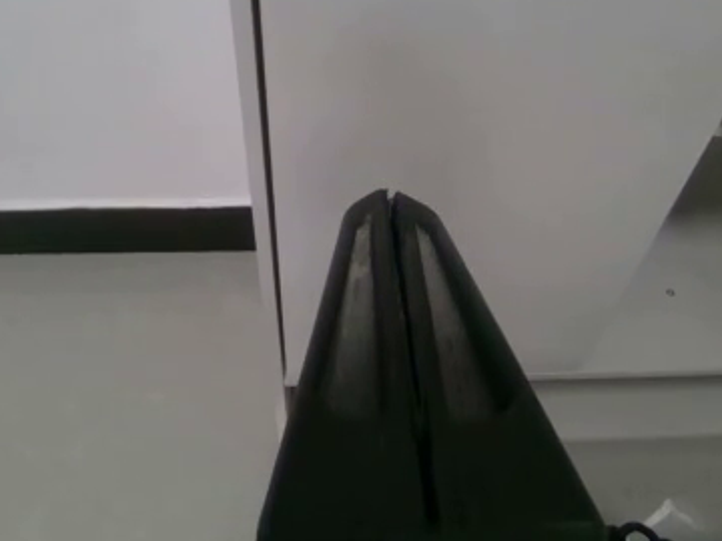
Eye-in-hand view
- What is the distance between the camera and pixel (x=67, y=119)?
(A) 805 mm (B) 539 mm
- (B)
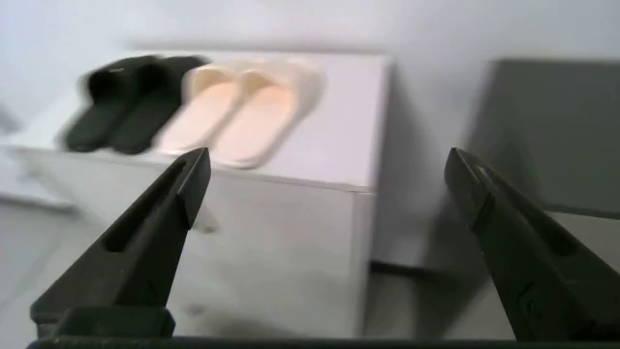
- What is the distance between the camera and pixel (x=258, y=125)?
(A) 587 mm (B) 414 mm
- (B)
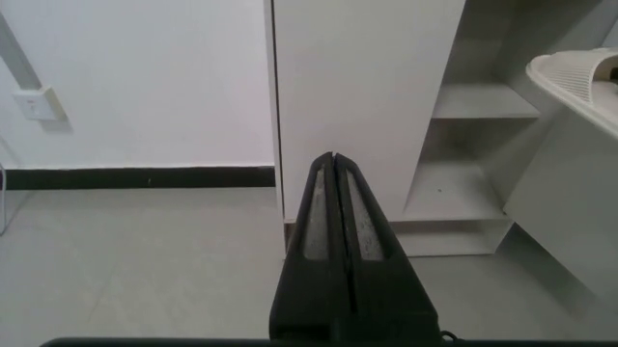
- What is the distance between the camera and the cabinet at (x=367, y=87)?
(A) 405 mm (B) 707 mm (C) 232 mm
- (A)
